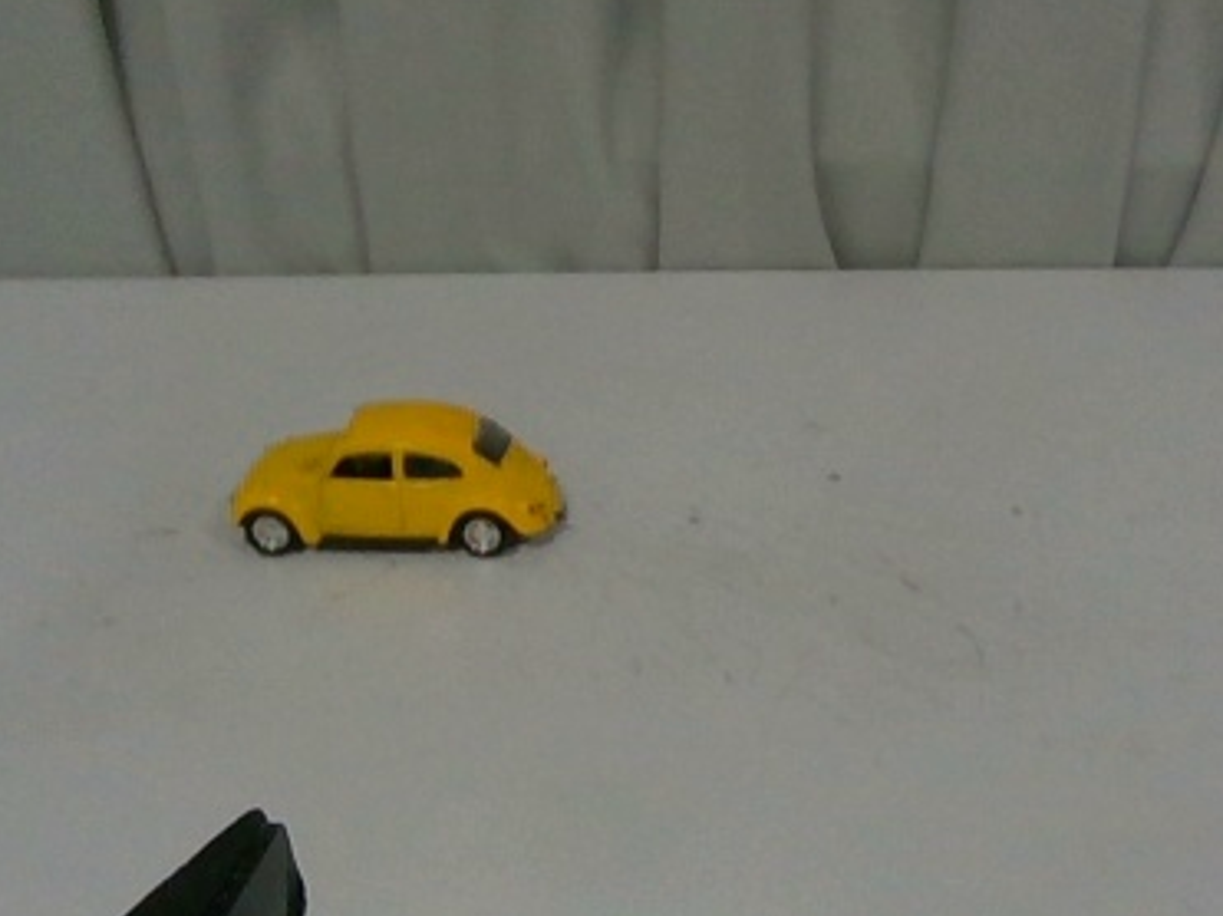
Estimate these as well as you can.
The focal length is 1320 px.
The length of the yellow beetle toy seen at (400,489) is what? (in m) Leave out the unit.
0.110
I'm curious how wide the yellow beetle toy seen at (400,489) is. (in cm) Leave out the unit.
5.0
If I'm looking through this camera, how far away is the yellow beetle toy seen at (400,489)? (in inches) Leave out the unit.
17.9
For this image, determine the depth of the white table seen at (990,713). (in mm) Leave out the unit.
445
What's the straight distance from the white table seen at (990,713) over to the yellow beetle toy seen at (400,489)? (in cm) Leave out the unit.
21.6
